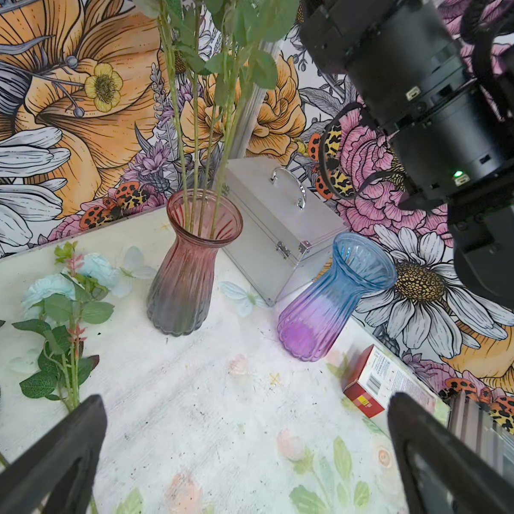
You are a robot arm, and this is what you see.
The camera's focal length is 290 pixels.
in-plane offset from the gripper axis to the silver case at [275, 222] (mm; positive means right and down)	(45, 110)
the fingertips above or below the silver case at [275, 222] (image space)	below
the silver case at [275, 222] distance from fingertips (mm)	445
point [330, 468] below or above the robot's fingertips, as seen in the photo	below
